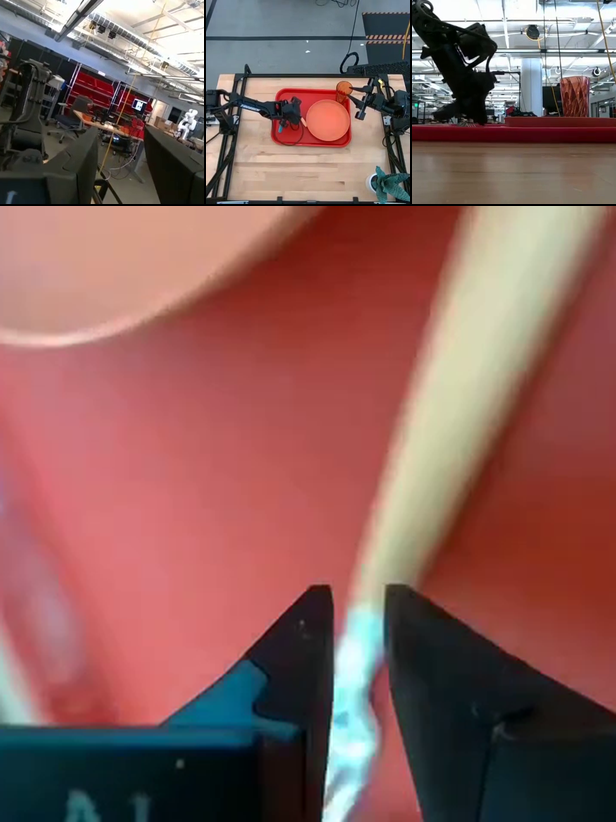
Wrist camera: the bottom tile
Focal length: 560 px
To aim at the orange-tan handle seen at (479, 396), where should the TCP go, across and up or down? 20 millimetres right; 43 millimetres up
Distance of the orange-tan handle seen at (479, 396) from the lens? approx. 98 millimetres
